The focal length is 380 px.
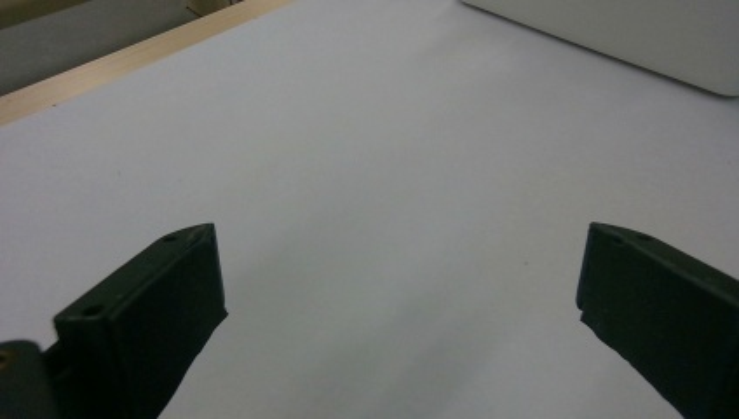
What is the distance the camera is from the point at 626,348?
0.081 metres

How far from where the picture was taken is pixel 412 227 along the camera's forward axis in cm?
22.3

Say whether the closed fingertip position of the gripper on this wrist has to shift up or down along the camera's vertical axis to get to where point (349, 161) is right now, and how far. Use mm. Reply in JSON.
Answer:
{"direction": "up", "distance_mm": 41}

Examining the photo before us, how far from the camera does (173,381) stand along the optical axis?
7.2cm

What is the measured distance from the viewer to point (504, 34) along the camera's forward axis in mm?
356

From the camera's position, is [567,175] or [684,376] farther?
[567,175]

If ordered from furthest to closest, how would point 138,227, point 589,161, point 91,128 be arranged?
1. point 91,128
2. point 589,161
3. point 138,227

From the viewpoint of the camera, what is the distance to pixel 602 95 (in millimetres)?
291

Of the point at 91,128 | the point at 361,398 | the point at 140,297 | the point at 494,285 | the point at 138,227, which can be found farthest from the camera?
the point at 91,128

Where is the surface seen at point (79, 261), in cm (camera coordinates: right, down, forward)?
(-16.6, 2.9, 21.5)

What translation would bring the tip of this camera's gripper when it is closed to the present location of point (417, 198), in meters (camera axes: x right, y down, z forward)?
(0.020, -0.015, 0.123)

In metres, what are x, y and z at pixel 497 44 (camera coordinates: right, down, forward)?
(0.117, -0.152, 0.346)

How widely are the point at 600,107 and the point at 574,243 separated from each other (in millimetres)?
132

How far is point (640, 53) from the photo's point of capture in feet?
0.954

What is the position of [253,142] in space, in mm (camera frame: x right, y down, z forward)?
(-85, -49, 276)

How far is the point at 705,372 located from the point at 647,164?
8.88 inches

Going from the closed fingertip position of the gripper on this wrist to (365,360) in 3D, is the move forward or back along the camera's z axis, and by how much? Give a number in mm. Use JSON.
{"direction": "forward", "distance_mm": 63}

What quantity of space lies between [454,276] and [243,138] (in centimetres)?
18.0

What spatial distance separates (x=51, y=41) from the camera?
1775 millimetres

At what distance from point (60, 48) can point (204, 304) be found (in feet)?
7.538

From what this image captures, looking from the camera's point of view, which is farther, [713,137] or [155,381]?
[713,137]

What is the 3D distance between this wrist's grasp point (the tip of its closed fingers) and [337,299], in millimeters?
95

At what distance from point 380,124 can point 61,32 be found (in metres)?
2.296

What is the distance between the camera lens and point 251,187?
247 mm

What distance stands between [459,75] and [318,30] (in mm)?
155

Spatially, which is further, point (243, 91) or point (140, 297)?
point (243, 91)

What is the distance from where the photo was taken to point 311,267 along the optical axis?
0.208 metres
